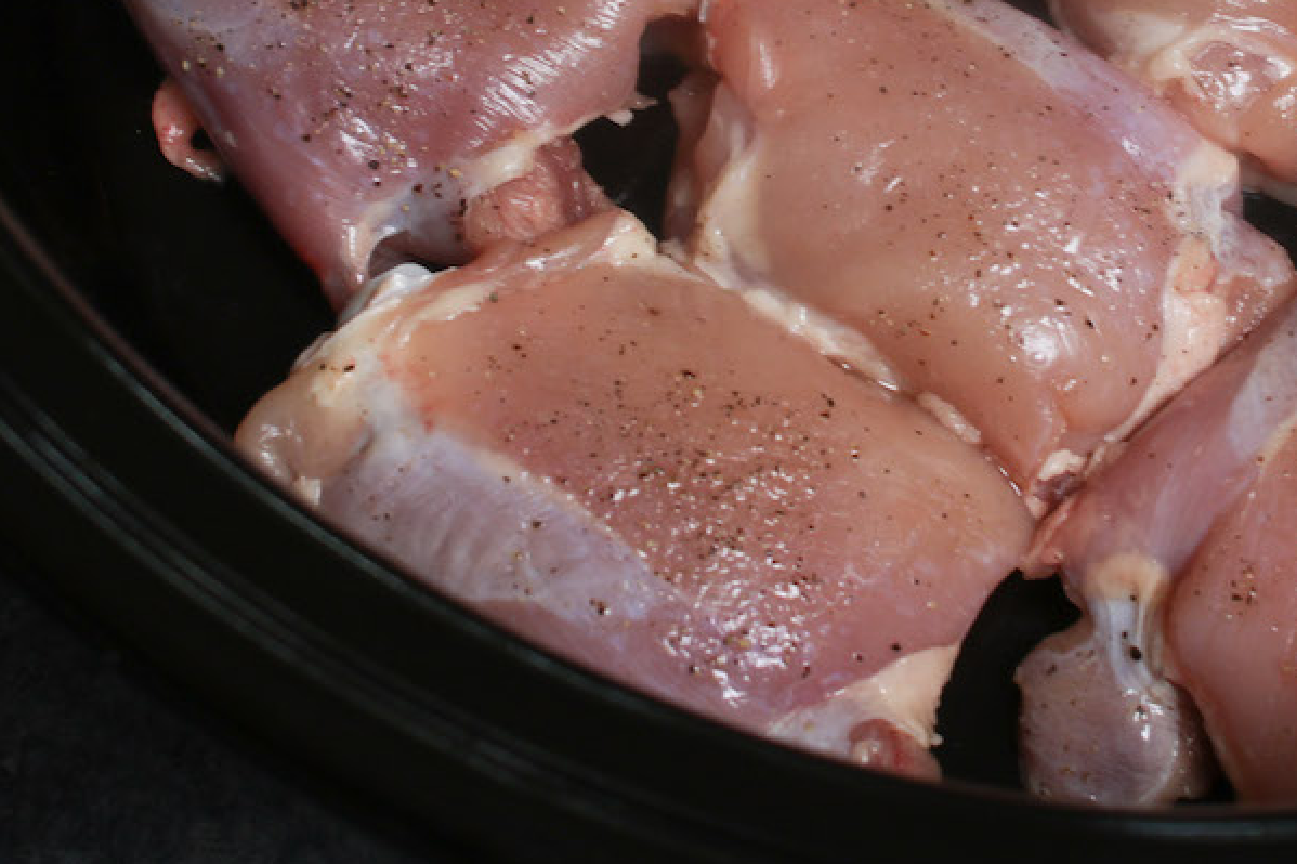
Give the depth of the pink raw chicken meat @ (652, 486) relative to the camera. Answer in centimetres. 36.1
